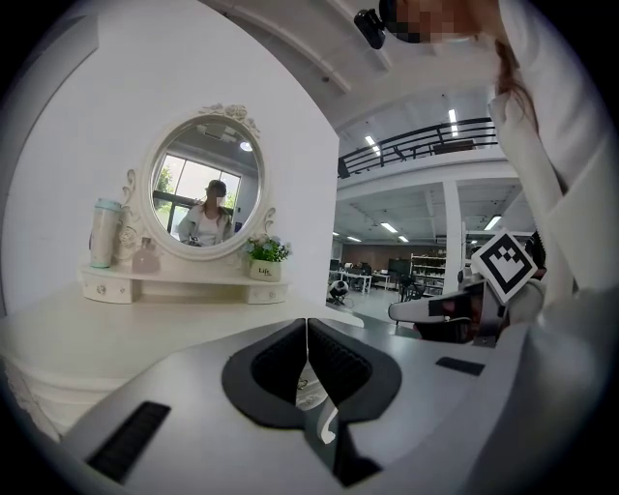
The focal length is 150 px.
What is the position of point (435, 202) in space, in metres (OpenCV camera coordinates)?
(2.892, -1.025, 2.612)

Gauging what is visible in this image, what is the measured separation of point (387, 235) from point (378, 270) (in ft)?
4.15

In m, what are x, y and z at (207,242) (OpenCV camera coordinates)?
(-0.382, -0.021, 0.493)

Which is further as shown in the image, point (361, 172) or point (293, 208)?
point (361, 172)

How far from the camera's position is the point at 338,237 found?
4.98m

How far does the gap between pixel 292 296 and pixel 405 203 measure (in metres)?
3.66

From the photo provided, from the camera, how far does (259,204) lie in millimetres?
615

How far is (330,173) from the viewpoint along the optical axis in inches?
40.22

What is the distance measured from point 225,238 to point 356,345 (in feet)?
1.96

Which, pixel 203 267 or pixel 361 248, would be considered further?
pixel 361 248

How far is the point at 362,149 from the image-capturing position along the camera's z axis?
3022mm

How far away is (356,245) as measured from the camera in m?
5.25

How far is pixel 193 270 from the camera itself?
1.489 ft

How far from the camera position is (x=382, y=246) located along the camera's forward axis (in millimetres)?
4976

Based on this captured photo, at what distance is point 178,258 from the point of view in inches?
16.35

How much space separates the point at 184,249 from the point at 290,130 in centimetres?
84.6

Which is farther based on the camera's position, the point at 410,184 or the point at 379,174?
the point at 379,174

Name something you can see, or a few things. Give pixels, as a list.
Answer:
- tabletop (144, 334)
